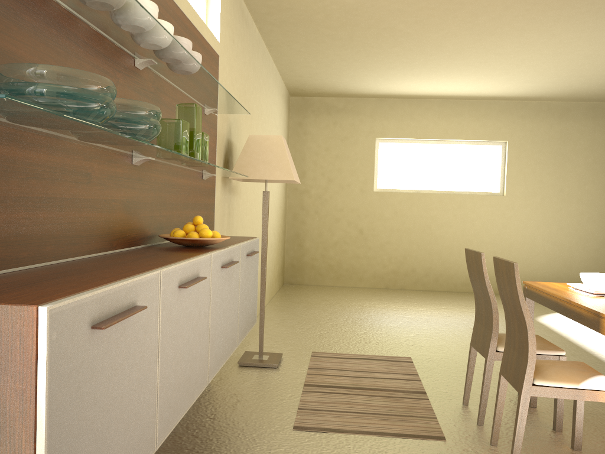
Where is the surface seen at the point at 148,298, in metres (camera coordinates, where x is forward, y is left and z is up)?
(1.51, 0.45, -0.21)

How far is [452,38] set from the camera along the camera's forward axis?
5.27m

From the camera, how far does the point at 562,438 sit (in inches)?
116

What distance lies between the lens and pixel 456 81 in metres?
7.01

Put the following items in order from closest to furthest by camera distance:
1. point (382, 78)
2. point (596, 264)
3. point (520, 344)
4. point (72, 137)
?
point (72, 137) → point (520, 344) → point (382, 78) → point (596, 264)

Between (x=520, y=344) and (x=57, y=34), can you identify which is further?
(x=520, y=344)

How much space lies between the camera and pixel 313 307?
21.4ft

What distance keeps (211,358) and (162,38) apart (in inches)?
51.9

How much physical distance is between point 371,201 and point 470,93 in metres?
2.15

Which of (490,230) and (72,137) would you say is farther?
(490,230)

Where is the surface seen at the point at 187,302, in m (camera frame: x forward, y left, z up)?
(1.90, 0.42, -0.27)

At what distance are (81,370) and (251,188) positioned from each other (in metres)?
4.13

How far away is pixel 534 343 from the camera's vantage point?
2.46m

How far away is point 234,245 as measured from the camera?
8.78 feet

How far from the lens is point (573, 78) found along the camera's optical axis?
6.63 meters

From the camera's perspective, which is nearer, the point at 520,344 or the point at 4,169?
the point at 4,169

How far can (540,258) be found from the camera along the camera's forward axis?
8.09 meters

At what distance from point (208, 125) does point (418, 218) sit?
5.45 m

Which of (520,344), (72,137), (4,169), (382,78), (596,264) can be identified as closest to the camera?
(4,169)

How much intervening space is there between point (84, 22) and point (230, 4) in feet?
8.12

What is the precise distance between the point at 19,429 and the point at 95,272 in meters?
0.55

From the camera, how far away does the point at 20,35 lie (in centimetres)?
143

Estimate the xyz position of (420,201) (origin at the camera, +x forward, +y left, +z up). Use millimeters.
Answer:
(8215, -1848, 394)
